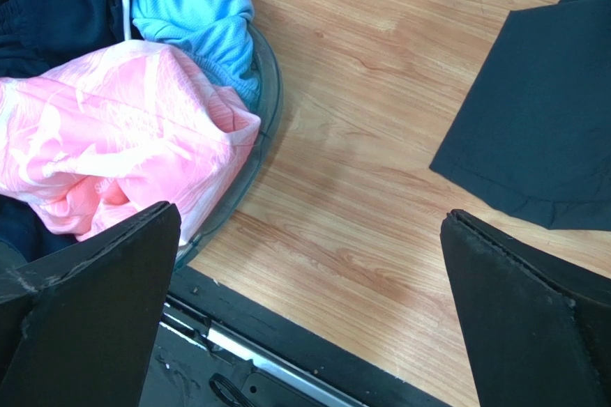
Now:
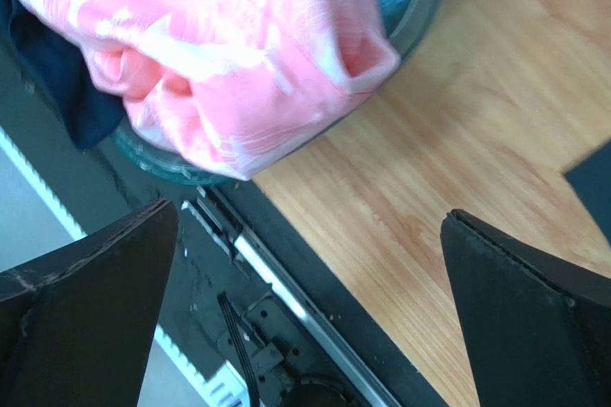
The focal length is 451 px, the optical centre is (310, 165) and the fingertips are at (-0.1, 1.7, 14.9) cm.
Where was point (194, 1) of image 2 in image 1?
[108, 127]
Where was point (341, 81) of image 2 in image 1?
[221, 137]
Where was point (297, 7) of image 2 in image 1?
[176, 104]
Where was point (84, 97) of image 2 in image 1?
[42, 243]
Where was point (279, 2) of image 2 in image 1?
[164, 105]
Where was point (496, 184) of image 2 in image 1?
[389, 196]
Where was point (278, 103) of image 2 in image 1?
[184, 167]
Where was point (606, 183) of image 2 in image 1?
[458, 160]
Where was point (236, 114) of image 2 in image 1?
[157, 185]
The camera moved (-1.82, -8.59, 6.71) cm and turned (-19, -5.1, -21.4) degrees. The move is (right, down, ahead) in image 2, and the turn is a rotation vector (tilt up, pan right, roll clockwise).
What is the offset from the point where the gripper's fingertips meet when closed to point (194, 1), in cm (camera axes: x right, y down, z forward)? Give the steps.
Same point in image 1: (108, 127)
Lens distortion: small
With the camera's turn undone = (108, 127) rotated by (19, 5.1, 21.4) degrees = (193, -99)
Parallax in y = -99 - 1 = -100 px
Pixels from centre = -99 - 165 = -264 px
Depth = (focal length * move down - pixels from centre * move ahead) / parallax = (451 * (-8.59) - (-264) * 6.71) / (-100) = (-3874.09 - (-1771.44)) / (-100) = -2102.65 / (-100) = 21.0 cm
Right of the camera = (x - centre x) * depth / focal length = (194 - 310) * 21.0 / 451 = -5.4 cm
Down from the camera = (y - centre y) * depth / focal length = (1 - 165) * 21.0 / 451 = -7.6 cm
Offset = (right, down, depth) - fingertips = (-5.4, -7.6, 21.0) - (-0.1, 1.7, 14.9) = (-5.3, -9.3, 6.1) cm
Would the fingertips close on that exact spot? no
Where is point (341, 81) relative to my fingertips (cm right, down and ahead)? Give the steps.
Same point in image 1: (221, 137)
Lens distortion: small
With the camera's turn undone = (221, 137) rotated by (19, 5.1, 21.4) degrees = (302, -44)
Parallax in y = -44 - 81 = -125 px
Pixels from centre = -44 - 165 = -209 px
Depth = (focal length * move down - pixels from centre * move ahead) / parallax = (451 * (-8.59) - (-209) * 6.71) / (-125) = (-3874.09 - (-1402.39)) / (-125) = -2471.7 / (-125) = 19.8 cm
Right of the camera = (x - centre x) * depth / focal length = (341 - 310) * 19.8 / 451 = 1.4 cm
Down from the camera = (y - centre y) * depth / focal length = (81 - 165) * 19.8 / 451 = -3.7 cm
Offset = (right, down, depth) - fingertips = (1.4, -3.7, 19.8) - (-0.1, 1.7, 14.9) = (1.5, -5.4, 4.9) cm
Would the fingertips close on that exact spot? no
